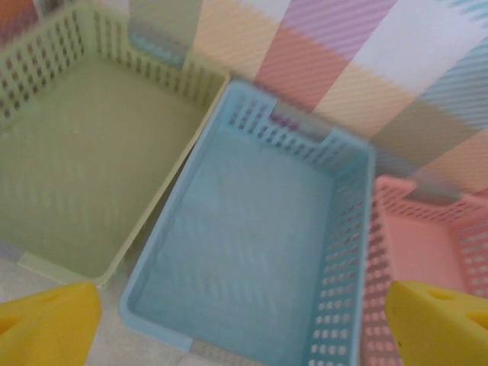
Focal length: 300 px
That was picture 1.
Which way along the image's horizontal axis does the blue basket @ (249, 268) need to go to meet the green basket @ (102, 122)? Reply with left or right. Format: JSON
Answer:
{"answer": "left"}
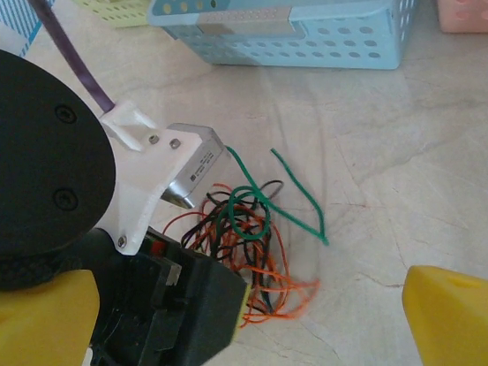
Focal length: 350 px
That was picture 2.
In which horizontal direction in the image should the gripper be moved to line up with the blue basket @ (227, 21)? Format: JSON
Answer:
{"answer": "left"}
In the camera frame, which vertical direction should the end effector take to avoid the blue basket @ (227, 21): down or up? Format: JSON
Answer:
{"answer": "down"}
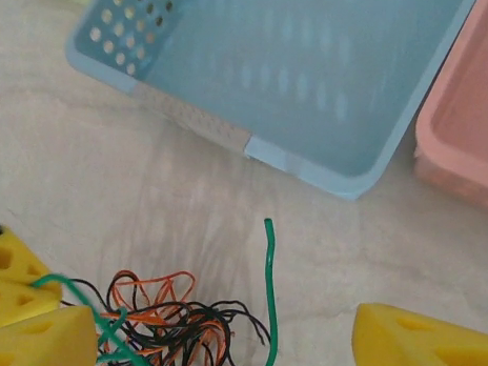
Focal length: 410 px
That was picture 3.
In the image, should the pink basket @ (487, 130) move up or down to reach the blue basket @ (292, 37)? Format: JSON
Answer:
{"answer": "up"}
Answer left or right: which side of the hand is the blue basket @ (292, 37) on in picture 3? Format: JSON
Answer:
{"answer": "right"}
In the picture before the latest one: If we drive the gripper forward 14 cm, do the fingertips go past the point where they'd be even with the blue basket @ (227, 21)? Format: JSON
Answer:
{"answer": false}
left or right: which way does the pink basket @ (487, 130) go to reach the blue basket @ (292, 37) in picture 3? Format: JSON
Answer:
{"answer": "left"}
